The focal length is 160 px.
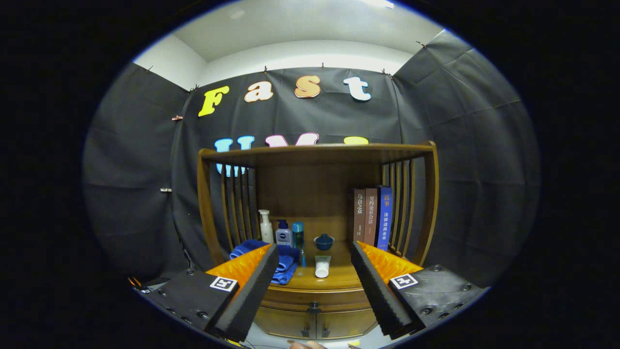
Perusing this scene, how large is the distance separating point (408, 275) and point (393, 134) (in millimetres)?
1152

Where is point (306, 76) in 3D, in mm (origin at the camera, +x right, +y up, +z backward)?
(-60, 992, -1043)

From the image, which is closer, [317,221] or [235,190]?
[235,190]

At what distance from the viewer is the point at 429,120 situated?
31.23 inches

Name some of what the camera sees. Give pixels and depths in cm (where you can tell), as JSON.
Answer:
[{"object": "folded blue towel", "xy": [286, 264], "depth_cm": 35.9}, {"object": "wooden cabinet", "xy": [315, 310]}, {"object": "small blue lidded bowl", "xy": [323, 241], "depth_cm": 53.5}, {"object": "countertop", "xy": [338, 280], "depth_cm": 34.6}]

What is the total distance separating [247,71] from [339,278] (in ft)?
5.959

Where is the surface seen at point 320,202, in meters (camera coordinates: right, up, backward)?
(0.028, -0.104, -0.653)

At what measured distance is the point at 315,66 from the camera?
1.074m

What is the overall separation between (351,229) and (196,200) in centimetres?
111.0

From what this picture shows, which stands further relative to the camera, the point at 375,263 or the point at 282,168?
the point at 282,168

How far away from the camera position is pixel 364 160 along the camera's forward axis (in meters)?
0.496

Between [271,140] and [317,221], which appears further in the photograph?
[271,140]

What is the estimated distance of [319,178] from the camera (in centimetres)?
65.9

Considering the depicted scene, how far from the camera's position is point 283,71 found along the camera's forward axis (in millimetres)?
1056

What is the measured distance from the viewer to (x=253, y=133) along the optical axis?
994 millimetres

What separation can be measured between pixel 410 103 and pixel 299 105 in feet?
2.909

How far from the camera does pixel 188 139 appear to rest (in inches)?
37.72

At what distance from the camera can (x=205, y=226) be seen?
31.1 centimetres
